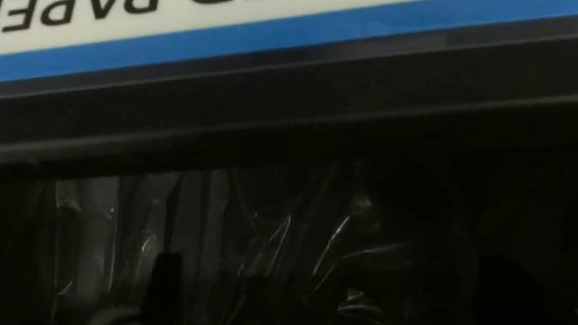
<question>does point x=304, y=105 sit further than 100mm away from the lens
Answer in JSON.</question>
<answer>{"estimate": true}</answer>
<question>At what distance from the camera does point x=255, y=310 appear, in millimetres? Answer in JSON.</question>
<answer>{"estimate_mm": 497}</answer>
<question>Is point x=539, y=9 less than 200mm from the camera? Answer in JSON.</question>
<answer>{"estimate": true}</answer>
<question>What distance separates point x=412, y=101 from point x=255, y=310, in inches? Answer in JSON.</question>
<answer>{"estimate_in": 15.4}</answer>
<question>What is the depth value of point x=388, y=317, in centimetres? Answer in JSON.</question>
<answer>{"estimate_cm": 48.4}</answer>
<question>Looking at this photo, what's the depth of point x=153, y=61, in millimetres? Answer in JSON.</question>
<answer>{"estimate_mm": 156}</answer>
